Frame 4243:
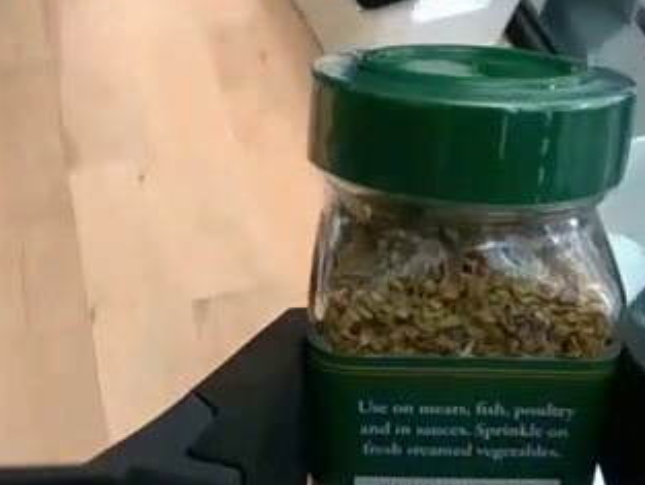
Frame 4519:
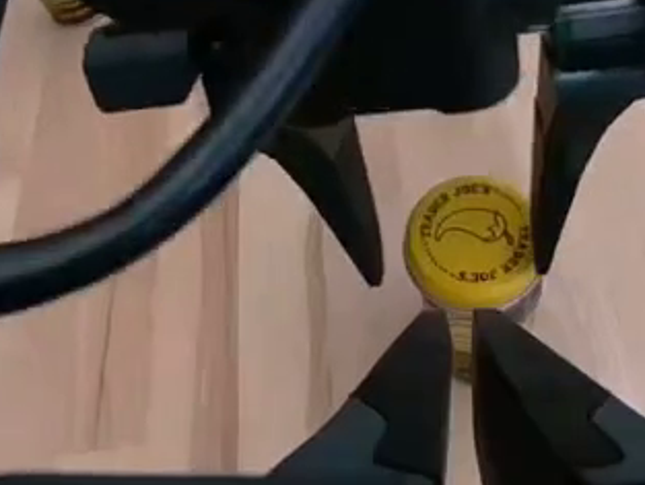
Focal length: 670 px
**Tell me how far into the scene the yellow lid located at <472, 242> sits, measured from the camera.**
approx. 230 mm

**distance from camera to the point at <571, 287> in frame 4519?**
approx. 318 mm

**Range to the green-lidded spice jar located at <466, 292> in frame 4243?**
approx. 81 mm

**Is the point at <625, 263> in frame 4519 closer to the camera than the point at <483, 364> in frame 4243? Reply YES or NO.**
NO

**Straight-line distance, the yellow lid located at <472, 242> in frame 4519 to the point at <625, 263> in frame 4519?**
approx. 131 mm

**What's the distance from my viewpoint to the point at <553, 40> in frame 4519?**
approx. 166 mm

